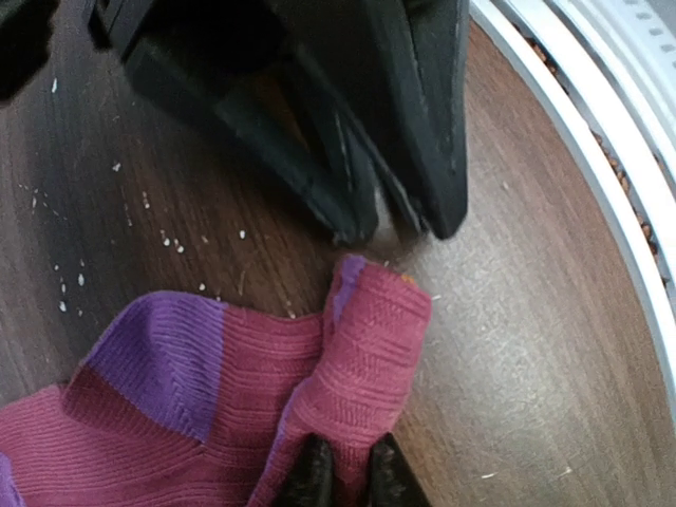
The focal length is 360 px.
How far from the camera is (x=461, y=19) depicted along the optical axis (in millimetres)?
65

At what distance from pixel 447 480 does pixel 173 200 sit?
13.2 cm

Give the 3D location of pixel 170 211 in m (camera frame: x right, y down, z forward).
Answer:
(-0.060, -0.018, 0.110)

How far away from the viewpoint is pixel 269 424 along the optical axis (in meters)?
0.096

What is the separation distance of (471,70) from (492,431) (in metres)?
0.129

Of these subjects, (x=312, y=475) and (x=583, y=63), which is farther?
(x=583, y=63)

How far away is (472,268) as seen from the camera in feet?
0.352

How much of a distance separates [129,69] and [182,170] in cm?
5.1

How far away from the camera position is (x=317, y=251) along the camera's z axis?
108mm

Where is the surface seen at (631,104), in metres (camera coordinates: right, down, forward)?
(0.127, -0.071, 0.113)

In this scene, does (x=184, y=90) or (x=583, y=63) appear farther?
(x=583, y=63)

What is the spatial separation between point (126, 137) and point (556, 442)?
0.195 metres

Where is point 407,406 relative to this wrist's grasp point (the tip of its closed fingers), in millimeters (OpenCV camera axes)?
(17, -9, 10)

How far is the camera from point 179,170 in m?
0.112

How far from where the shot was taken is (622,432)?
3.92 inches

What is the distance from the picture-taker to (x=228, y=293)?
0.107 metres

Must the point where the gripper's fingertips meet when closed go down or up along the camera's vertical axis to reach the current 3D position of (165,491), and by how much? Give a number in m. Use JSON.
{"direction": "down", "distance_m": 0.024}

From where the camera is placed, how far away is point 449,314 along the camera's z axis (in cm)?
10.6

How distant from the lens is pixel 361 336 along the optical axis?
8.0 centimetres

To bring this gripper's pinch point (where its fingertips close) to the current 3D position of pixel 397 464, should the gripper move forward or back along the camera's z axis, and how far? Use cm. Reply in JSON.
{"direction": "back", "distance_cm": 1.9}

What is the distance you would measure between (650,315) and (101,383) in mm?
200

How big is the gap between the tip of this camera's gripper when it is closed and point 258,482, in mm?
32

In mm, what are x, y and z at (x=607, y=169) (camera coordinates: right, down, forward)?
(102, -37, 110)

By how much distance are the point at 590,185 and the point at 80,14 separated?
261mm
